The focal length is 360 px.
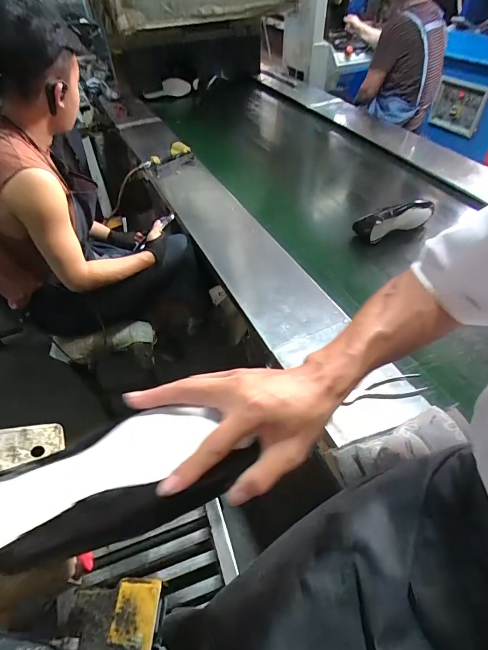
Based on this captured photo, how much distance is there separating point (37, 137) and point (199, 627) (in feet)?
3.316

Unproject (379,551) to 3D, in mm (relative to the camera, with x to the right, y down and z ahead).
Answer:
(170, 284, 445)

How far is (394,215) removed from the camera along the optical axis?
1133mm

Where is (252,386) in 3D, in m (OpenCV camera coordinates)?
(0.007, 0.053, 0.305)

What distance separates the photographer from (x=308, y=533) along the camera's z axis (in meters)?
0.503

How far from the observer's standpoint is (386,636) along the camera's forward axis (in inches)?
15.80

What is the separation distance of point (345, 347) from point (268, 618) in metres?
0.357

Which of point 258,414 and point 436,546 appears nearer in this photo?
point 258,414

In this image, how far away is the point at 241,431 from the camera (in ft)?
0.920

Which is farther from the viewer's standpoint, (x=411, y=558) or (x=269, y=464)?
(x=411, y=558)

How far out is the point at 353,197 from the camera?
67.96 inches

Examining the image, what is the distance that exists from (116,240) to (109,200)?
1.220 meters

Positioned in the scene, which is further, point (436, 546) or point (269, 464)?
point (436, 546)

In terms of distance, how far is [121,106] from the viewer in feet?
6.311

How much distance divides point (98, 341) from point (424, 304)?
1.012 m

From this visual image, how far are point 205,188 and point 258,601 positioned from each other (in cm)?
122.3

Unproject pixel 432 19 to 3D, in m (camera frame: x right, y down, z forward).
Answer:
(1.041, -1.693, 1.972)

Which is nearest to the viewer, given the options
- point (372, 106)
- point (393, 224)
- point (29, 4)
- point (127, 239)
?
point (29, 4)

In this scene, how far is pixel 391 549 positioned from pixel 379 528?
2.5 cm

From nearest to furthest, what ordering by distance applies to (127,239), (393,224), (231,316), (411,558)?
(411,558)
(393,224)
(127,239)
(231,316)

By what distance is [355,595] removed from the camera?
0.432 metres

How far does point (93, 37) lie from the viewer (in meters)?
0.826

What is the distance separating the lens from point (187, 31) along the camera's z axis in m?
1.940
